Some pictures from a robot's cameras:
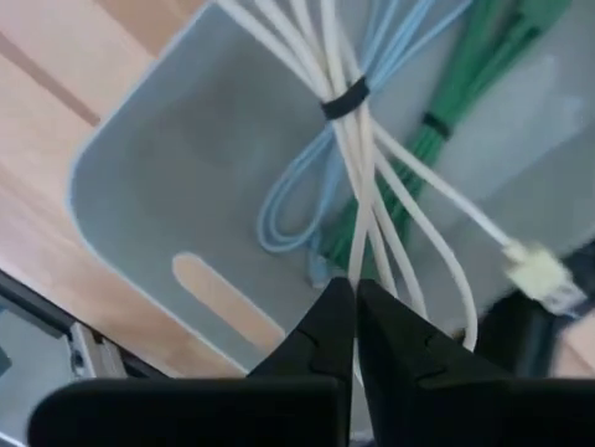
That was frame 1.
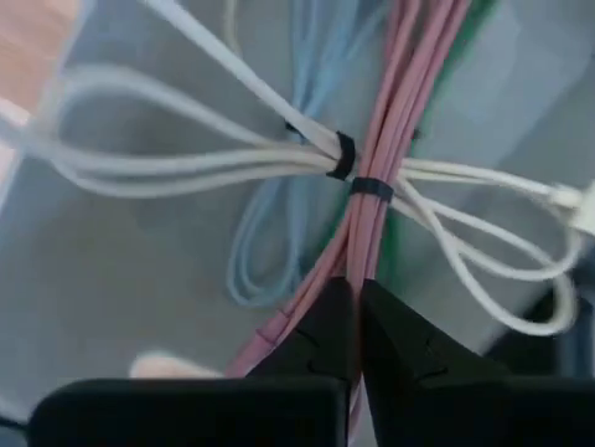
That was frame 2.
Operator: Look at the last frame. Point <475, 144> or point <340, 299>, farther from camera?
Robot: point <475, 144>
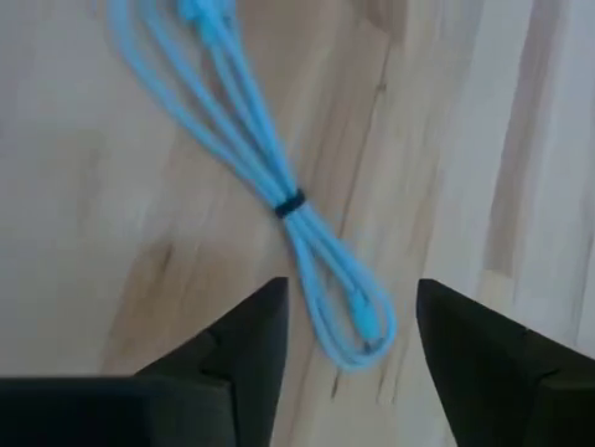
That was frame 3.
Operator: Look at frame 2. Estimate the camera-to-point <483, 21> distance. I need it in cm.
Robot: 14.3 centimetres
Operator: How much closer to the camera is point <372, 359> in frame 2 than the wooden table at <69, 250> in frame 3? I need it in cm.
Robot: 4.0 centimetres
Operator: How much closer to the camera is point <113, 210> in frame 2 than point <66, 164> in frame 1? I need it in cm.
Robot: 4.4 centimetres
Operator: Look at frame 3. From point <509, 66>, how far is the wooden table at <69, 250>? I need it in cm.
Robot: 24.3 centimetres
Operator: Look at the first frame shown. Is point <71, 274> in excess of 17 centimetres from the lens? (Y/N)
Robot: Y
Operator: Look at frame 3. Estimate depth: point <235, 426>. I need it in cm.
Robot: 6.2 centimetres
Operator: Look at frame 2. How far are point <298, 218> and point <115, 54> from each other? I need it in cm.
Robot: 8.6 centimetres
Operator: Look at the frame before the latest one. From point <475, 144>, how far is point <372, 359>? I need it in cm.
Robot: 11.5 centimetres
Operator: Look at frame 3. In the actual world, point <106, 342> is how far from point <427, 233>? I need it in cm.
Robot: 14.7 centimetres
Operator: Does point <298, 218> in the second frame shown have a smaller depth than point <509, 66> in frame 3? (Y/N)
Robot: Y
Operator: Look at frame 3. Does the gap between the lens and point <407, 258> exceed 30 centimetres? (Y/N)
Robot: N
